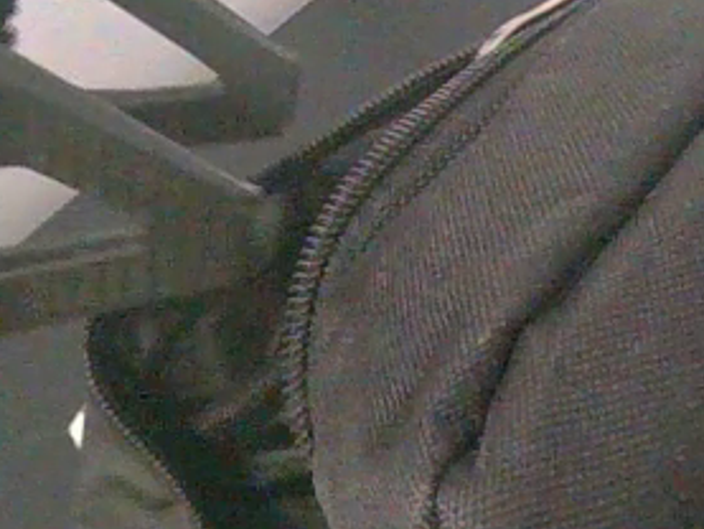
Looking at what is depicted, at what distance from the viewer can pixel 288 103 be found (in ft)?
0.68

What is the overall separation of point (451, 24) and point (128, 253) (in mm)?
691

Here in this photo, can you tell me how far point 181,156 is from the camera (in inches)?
5.79

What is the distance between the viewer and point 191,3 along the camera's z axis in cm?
19.6

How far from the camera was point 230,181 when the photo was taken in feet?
0.49

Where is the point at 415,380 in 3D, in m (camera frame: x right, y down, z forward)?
(0.006, 0.012, 0.098)

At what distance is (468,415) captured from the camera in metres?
0.10

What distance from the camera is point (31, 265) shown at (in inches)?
5.96

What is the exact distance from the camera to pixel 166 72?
2.987ft

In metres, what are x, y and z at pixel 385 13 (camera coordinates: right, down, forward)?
(0.030, -0.202, 0.850)

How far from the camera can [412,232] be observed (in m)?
0.11

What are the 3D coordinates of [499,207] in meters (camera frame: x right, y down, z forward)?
(0.017, -0.006, 0.112)

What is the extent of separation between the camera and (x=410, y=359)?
3.96 inches

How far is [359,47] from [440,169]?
72.1 centimetres
